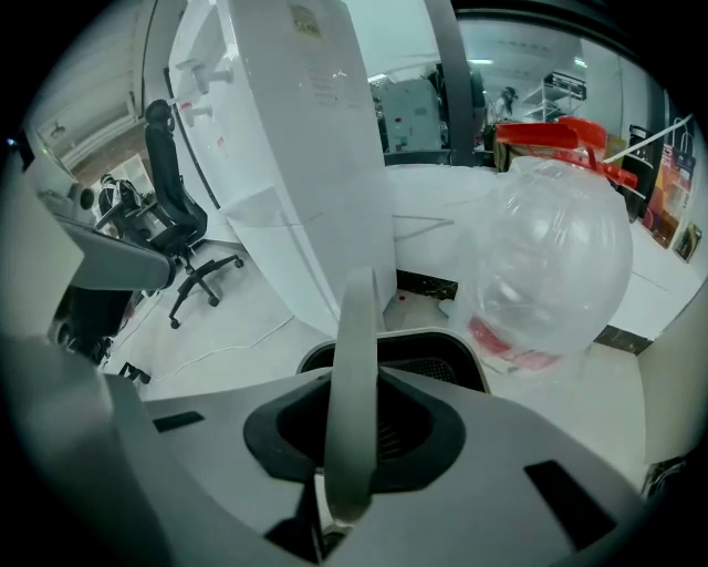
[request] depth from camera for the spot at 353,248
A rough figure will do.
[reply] I'd say 13 in.
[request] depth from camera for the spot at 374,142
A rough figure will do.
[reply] I'd say 11 in.
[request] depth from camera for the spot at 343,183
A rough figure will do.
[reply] I'd say 10 in.
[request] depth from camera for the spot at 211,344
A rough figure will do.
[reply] I'd say 25 in.
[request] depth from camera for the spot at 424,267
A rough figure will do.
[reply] I'd say 20 in.
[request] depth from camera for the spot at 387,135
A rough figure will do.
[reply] I'd say 27 in.
